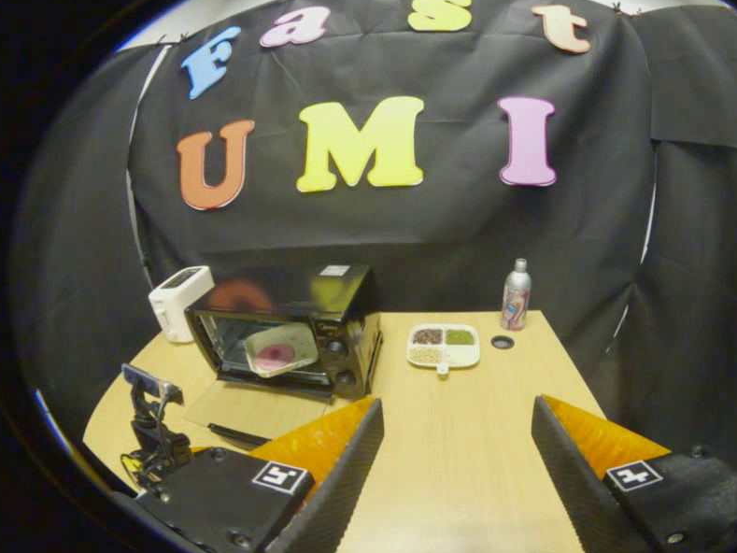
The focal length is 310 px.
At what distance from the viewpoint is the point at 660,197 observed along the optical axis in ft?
1.74

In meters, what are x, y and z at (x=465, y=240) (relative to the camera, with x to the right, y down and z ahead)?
(0.262, -0.114, 0.779)

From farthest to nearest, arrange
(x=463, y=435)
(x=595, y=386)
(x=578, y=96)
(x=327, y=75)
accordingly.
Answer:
(x=595, y=386) > (x=327, y=75) > (x=578, y=96) > (x=463, y=435)

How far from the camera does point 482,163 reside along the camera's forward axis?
0.70m

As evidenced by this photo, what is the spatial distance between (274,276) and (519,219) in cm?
65.0

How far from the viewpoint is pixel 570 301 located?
2.509ft

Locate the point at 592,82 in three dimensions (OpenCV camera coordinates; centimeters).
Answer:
(59.2, -69.0, 51.2)

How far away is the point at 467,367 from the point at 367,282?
284 millimetres

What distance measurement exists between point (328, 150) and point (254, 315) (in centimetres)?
55.6

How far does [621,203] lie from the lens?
624 millimetres

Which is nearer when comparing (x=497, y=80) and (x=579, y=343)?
(x=497, y=80)

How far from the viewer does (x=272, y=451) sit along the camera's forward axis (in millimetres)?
95

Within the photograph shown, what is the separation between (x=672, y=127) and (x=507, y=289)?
79.6 centimetres

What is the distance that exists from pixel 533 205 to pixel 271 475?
2.772 ft

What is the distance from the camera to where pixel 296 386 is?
52.7cm

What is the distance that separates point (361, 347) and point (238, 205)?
2.134 ft

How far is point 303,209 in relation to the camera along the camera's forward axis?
836 mm

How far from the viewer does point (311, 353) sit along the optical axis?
55.8 centimetres

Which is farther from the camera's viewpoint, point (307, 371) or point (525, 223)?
point (525, 223)

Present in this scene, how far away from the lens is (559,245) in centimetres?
71.9

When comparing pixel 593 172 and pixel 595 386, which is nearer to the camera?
pixel 593 172

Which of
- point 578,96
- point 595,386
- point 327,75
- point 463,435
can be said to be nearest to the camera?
point 463,435

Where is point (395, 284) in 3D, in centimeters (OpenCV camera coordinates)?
(7.8, 2.6, 86.4)
